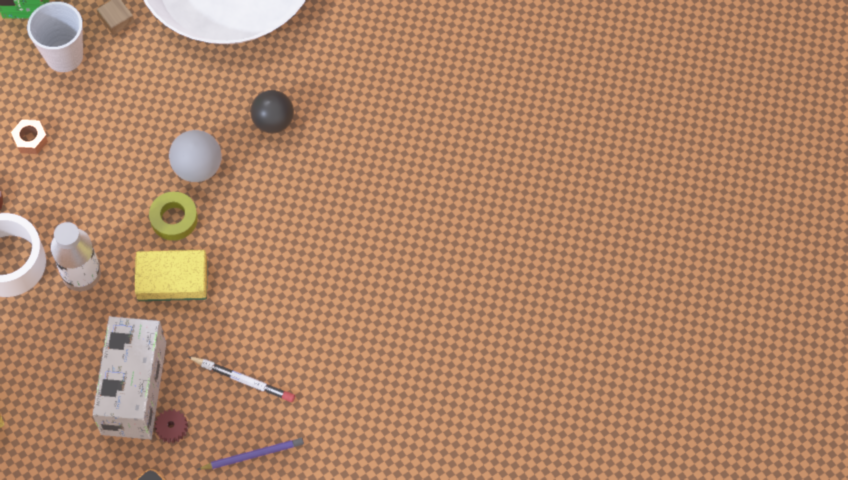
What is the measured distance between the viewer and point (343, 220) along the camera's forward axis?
2602 millimetres

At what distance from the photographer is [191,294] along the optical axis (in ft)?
8.328

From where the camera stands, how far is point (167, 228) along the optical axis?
257.6cm

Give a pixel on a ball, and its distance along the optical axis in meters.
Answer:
(195, 156), 2.568 meters

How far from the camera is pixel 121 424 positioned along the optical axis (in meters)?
2.438

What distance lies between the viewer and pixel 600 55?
270.3cm

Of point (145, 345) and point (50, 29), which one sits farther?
point (50, 29)

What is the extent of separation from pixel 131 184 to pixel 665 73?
2.349ft

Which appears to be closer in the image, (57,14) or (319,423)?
(319,423)

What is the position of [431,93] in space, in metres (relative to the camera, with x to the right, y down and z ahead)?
(0.010, -0.193, 2.678)

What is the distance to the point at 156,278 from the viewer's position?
2536 millimetres

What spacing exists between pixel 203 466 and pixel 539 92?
2.183ft

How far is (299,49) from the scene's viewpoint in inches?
106.46

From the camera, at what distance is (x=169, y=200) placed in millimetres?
2592

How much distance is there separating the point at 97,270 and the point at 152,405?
0.651 feet

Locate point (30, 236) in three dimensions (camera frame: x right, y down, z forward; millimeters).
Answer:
(-494, -4, 2553)

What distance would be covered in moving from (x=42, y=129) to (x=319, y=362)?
0.481 meters

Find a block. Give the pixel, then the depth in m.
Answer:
(115, 16), 2.700 m

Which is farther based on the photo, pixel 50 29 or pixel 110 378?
pixel 50 29
